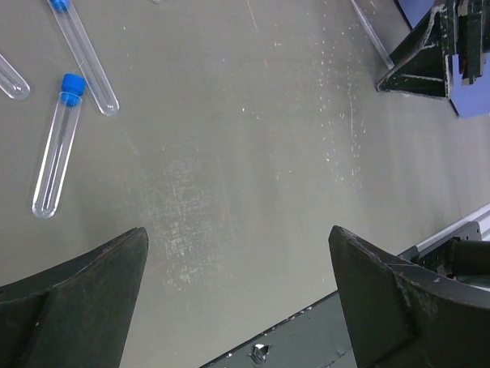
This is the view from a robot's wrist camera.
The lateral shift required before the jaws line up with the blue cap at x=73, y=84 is 10.1 centimeters to the left.
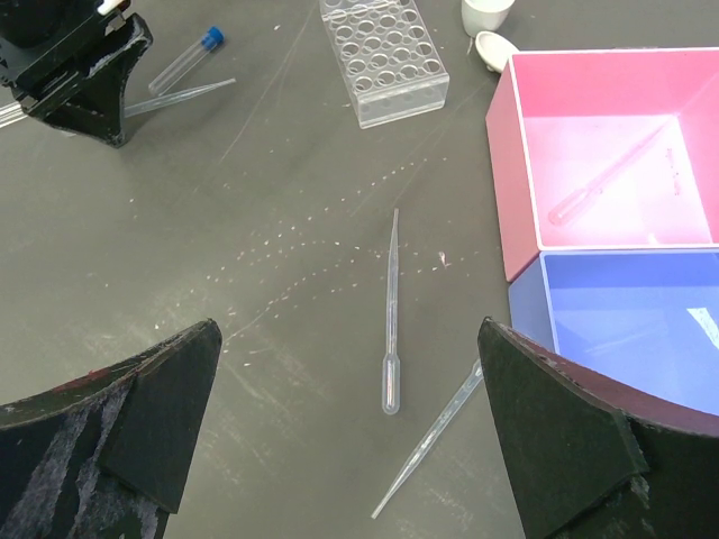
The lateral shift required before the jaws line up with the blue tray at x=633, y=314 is 20.1 centimeters to the right.
